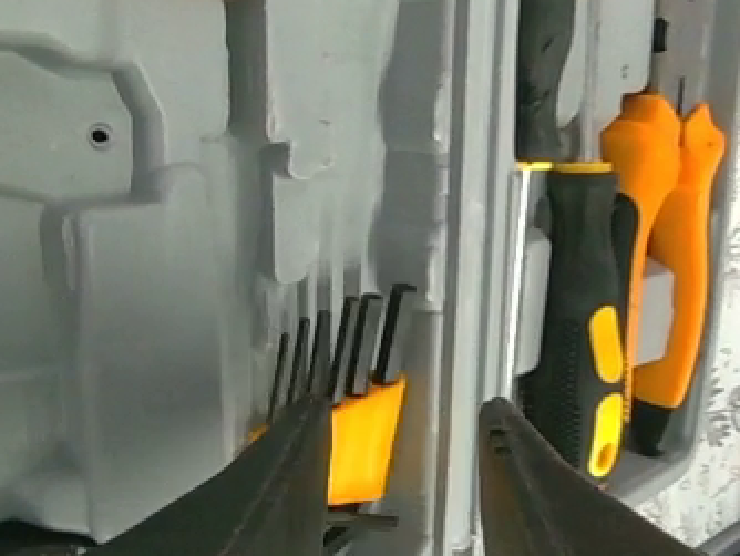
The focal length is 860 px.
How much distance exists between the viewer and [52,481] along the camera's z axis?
0.131 meters

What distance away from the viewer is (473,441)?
0.625 feet

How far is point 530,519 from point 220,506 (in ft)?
0.115

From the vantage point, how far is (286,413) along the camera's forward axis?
138mm

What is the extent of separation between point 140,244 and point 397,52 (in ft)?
0.227

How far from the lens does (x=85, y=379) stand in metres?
0.130

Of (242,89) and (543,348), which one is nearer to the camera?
(242,89)

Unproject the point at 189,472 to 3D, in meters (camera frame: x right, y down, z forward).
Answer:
(-0.030, 0.032, 0.144)

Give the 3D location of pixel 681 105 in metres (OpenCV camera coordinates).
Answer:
(0.086, -0.048, 0.234)

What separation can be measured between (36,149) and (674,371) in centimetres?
19.9

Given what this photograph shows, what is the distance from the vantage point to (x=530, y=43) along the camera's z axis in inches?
7.10

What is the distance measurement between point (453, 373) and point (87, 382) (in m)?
0.078

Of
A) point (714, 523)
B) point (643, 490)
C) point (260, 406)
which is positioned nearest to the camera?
point (260, 406)

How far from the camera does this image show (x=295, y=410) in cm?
14.0

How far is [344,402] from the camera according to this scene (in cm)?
17.5

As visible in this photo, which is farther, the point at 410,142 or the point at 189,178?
the point at 410,142

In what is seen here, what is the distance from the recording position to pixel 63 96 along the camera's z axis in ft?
0.411

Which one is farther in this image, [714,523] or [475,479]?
[714,523]

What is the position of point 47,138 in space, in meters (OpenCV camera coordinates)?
(-0.046, -0.020, 0.125)

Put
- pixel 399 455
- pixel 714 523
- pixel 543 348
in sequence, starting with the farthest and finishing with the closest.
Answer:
pixel 714 523
pixel 543 348
pixel 399 455

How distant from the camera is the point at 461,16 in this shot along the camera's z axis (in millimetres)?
167

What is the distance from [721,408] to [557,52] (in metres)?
0.218

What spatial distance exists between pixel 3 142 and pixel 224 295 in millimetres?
42
